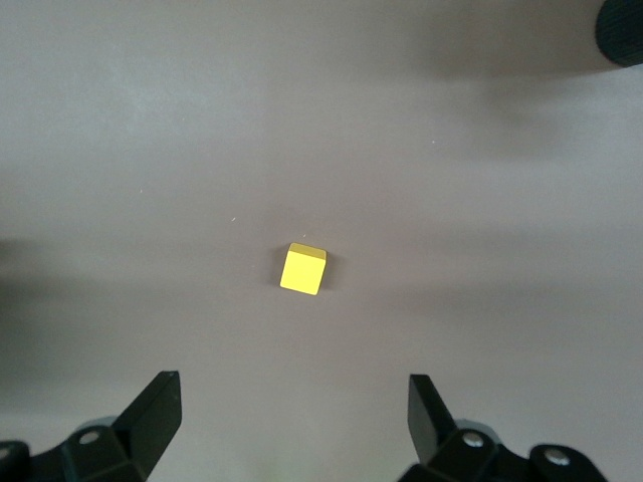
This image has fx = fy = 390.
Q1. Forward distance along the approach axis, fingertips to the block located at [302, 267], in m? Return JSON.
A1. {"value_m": 0.337}

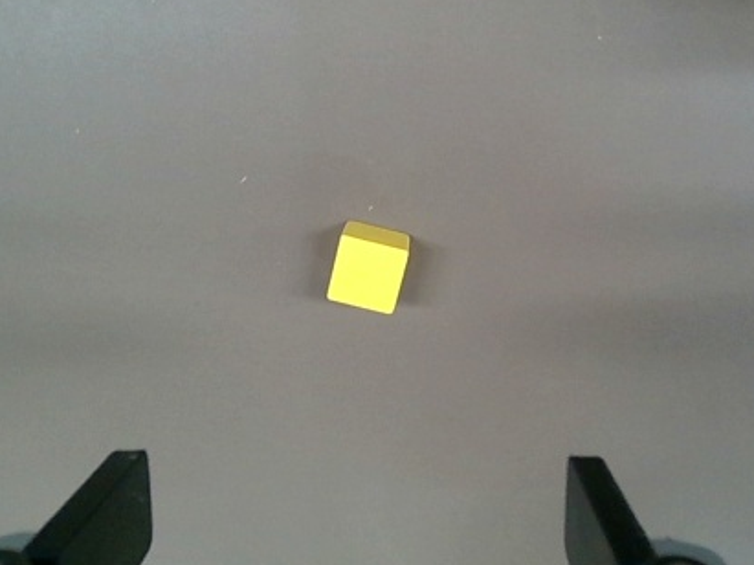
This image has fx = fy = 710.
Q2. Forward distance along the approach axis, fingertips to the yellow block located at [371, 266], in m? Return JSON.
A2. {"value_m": 0.345}

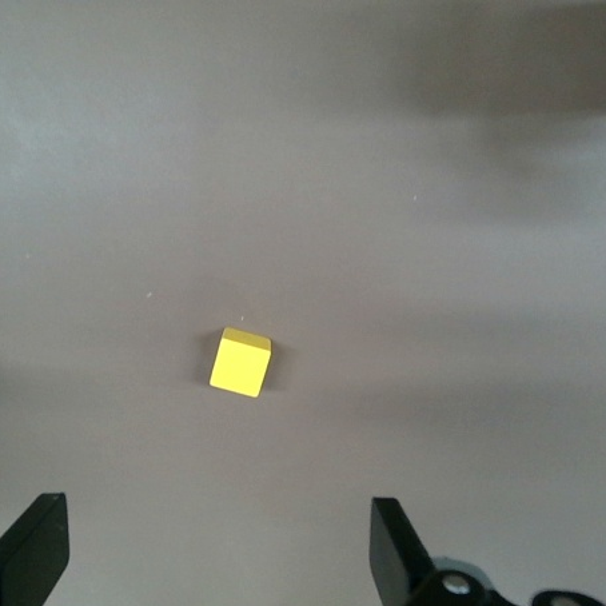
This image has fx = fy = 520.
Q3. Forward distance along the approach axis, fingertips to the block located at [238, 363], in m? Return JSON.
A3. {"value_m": 0.339}

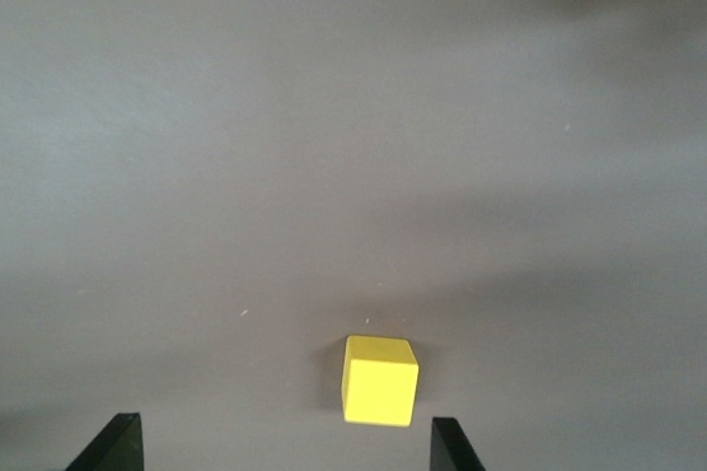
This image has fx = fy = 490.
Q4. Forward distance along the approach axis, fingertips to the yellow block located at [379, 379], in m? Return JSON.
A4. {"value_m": 0.186}

